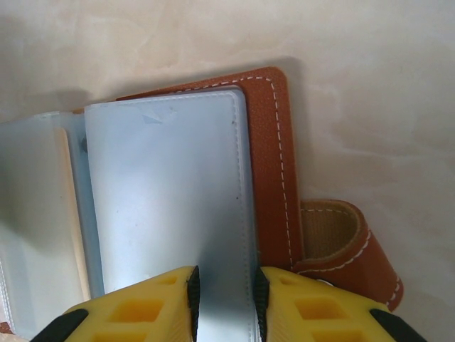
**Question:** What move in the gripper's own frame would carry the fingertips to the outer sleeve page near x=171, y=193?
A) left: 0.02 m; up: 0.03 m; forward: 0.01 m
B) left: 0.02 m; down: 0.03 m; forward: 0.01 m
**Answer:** A

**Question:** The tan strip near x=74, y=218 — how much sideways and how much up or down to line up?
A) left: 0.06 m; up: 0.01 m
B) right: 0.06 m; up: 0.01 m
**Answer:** A

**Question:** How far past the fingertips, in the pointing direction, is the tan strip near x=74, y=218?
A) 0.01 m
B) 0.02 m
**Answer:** B

